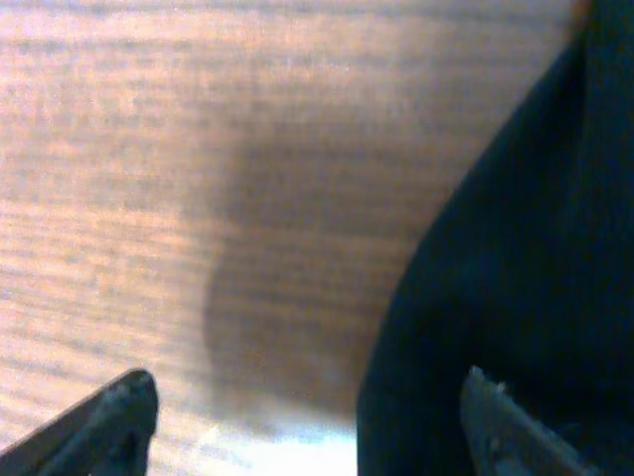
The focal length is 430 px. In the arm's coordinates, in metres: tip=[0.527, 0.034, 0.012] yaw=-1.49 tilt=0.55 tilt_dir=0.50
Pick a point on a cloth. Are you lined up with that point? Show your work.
Cloth: at (564, 288)
Where the gripper would land: (322, 370)
Offset right in the picture ~ 0.057 m
Offset up in the picture ~ 0.022 m
Picture right, in the arm's axes = (cos(yaw), sin(yaw)) = (cos(-1.49), sin(-1.49)) = (0.081, -0.997)
Picture up, in the arm's axes = (-sin(yaw), cos(yaw)) = (0.997, 0.081)
Move = offset right * picture right + offset up * picture up = 0.057 * (0.081, -0.997) + 0.022 * (0.997, 0.081) = (0.027, -0.055) m
Goal = tip + move = (0.527, 0.034) + (0.027, -0.055) = (0.554, -0.021) m
Distance to move = sqrt(0.027**2 + (-0.055)**2) = 0.061 m
Lined up (within 0.02 m)? 0.061 >= 0.02, so no
